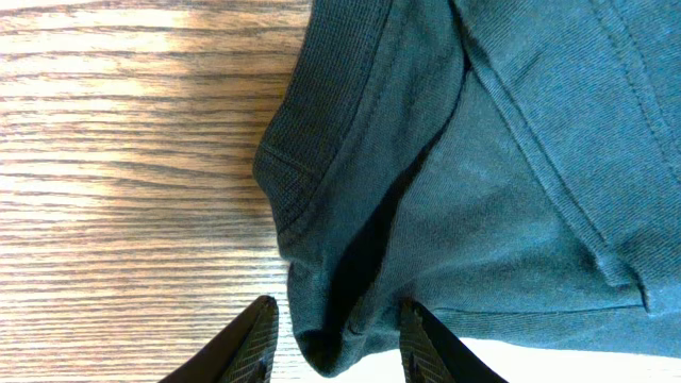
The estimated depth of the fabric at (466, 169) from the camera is 10 cm.
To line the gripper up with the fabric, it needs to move 4 cm to the right.
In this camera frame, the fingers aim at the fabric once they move up.
